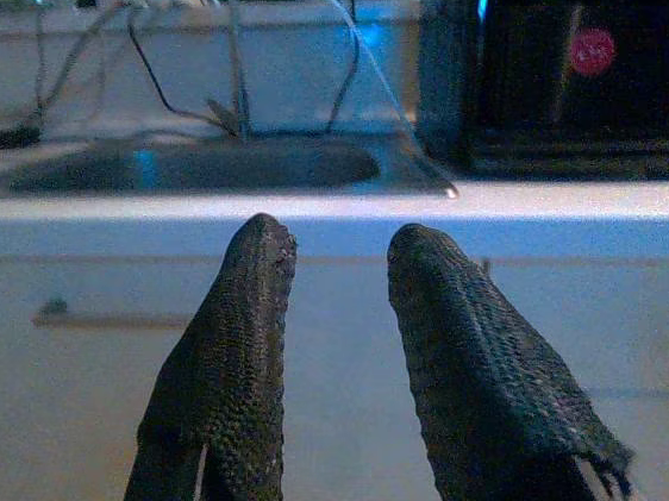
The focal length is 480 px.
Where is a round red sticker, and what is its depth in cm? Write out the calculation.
Pixel: (593, 48)
Opposite edges: (592, 29), (592, 75)
Apparent size = 75 - 29 = 46 px
True size: about 4.5 cm
Distance from the camera = focal length * true size / apparent size = 480 * 4.5 / 46 = 47.0 cm
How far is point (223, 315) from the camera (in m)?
0.07
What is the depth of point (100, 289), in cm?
39.5
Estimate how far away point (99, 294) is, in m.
0.40
